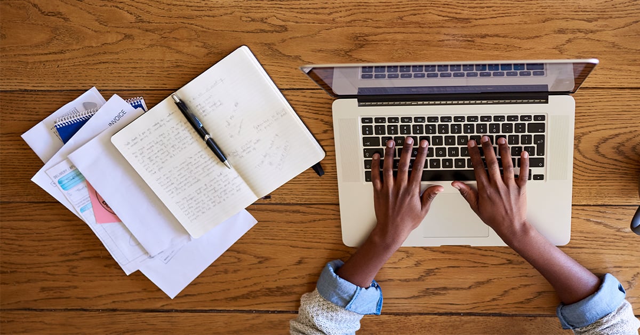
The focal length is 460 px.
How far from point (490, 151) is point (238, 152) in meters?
0.45

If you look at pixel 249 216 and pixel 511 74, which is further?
pixel 249 216

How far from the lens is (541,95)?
785mm

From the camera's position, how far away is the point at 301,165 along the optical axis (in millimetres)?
868

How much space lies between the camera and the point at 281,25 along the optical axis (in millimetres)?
838

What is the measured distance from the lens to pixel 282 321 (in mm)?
959

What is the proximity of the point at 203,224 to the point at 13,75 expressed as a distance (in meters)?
0.47

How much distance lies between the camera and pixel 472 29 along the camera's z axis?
0.81 m

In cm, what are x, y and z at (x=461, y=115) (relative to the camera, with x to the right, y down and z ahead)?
(25, -9, 81)

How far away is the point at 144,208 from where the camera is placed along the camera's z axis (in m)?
0.90

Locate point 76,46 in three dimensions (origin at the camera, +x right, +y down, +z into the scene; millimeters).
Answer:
(-467, -232, 881)

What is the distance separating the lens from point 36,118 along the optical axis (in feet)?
2.98

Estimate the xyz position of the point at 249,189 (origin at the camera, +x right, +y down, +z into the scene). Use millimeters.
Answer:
(-134, 42, 879)

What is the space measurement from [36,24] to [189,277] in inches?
22.6

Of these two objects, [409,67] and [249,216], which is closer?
[409,67]

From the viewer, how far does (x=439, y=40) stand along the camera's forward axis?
0.81m

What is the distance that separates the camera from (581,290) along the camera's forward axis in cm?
84

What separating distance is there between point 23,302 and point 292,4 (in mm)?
846

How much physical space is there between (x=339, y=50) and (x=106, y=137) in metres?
0.47

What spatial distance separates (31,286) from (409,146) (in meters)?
0.84
